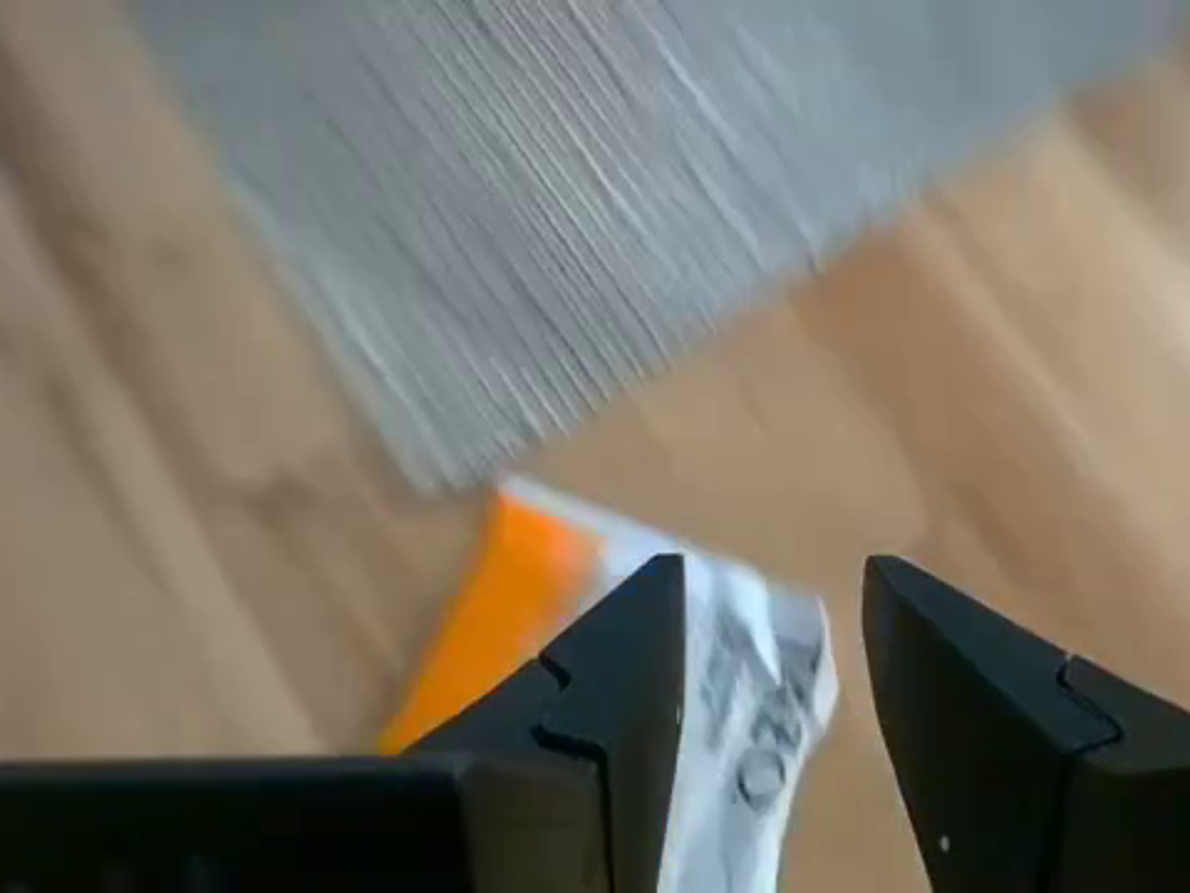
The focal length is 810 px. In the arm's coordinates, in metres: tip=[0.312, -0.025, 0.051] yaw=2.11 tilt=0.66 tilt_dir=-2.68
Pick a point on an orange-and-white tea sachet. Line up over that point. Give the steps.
Orange-and-white tea sachet: at (735, 700)
Going straight down, the gripper lands at: (746, 625)
Offset right in the image ≈ -0.003 m
Offset up in the image ≈ -0.015 m
Image right, in the arm's axes = (cos(yaw), sin(yaw)) = (cos(2.11), sin(2.11)) = (-0.513, 0.858)
Image up, in the arm's axes = (-sin(yaw), cos(yaw)) = (-0.858, -0.513)
Move = offset right * image right + offset up * image up = -0.003 * (-0.513, 0.858) + (-0.015) * (-0.858, -0.513) = (0.014, 0.005) m
New position = tip + move = (0.312, -0.025) + (0.014, 0.005) = (0.326, -0.020) m
Length of the move = sqrt(0.014^2 + 0.005^2) = 0.015 m
Lined up to begin with (within 0.02 m)? 0.015 < 0.02, so yes
